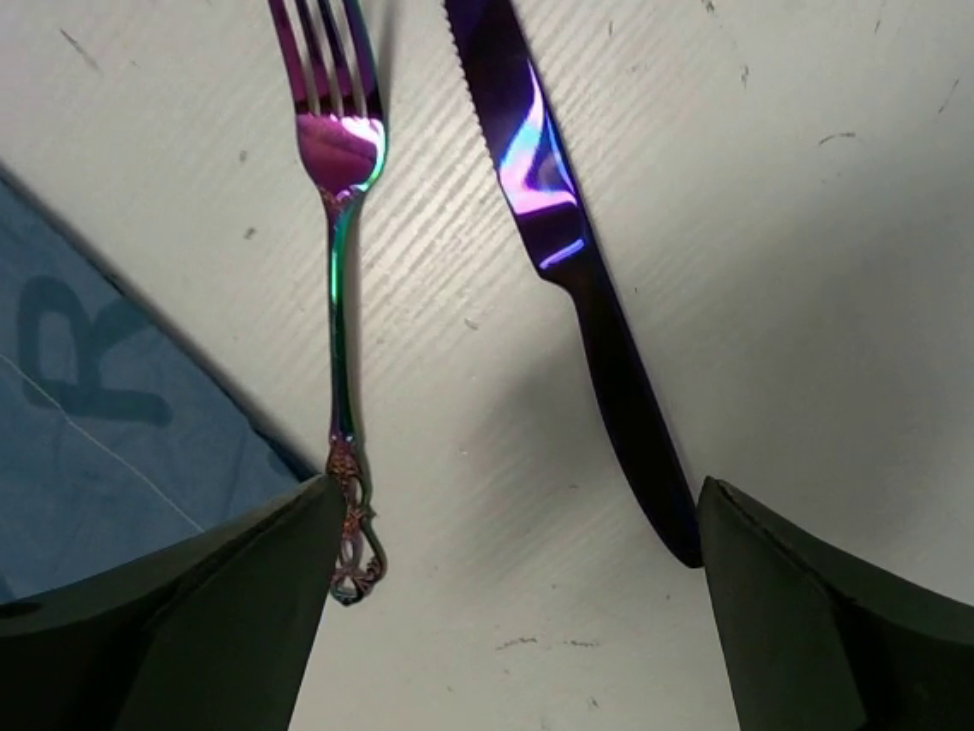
Which direction would be a mistaken instruction for sliding from the fork at (339, 115) over to the purple knife at (519, 127) in this image, left or right?

left

Imagine looking back at the camera from the far side of the scene. Would the purple knife at (519, 127) be on your left or right compared to the fork at (339, 115)?

left

